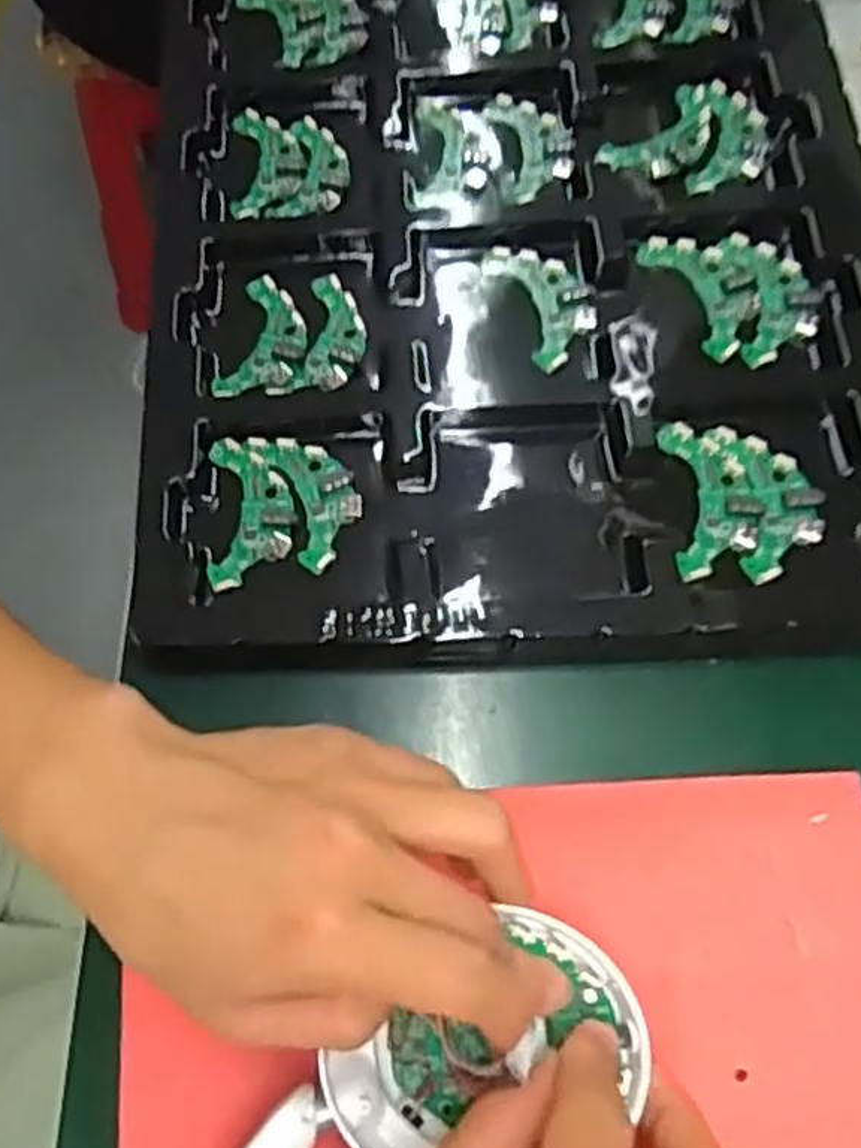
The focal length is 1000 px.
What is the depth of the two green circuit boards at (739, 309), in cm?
41.6
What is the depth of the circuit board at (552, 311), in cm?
42.1
